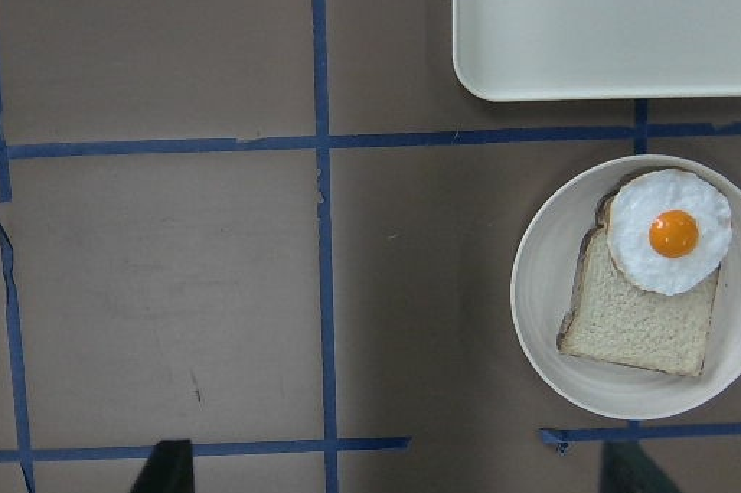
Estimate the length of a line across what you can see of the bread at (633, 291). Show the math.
Actual size: about 10.6 cm
Edges: (576, 276), (710, 311)
Size in the image = sqrt((710 - 576)^2 + (311 - 276)^2) = 138 px
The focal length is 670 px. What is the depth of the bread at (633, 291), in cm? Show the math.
Depth = focal length * actual size / size in the image = 670 * 10.6 / 138 = 51.5 cm
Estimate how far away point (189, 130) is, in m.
0.505
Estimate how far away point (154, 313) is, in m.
0.520
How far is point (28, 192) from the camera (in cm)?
50.9
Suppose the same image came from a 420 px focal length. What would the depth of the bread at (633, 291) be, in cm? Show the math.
Depth = focal length * actual size / size in the image = 420 * 10.6 / 138 = 32.3 cm
